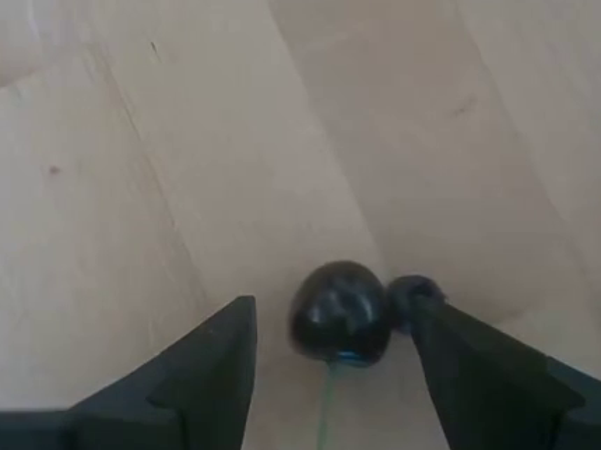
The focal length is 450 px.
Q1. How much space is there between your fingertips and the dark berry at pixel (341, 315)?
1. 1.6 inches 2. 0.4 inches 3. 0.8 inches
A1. 2.

